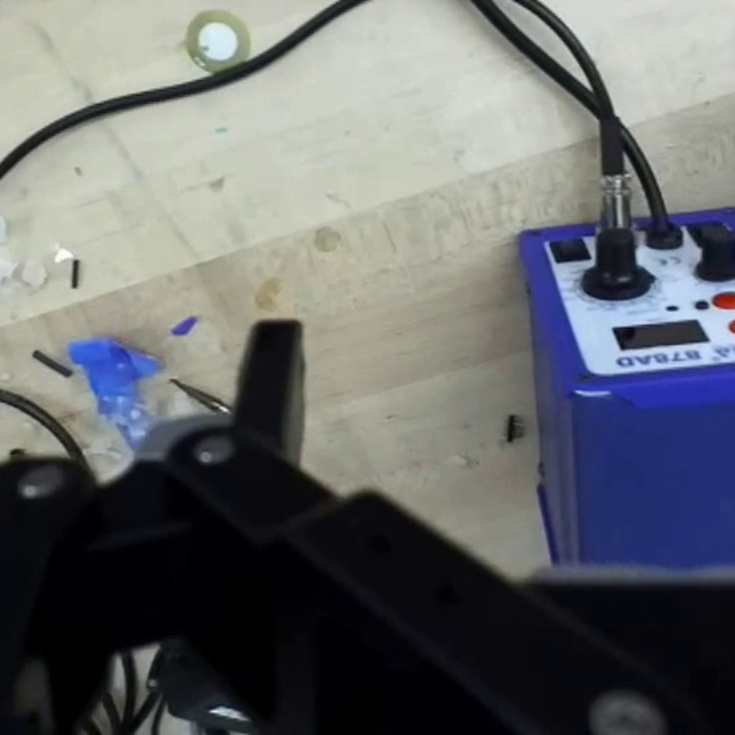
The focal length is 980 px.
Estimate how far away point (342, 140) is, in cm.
43.0
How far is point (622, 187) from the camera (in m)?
0.402
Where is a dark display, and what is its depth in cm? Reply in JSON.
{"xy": [666, 333], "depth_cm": 34.8}
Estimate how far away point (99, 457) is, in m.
0.499
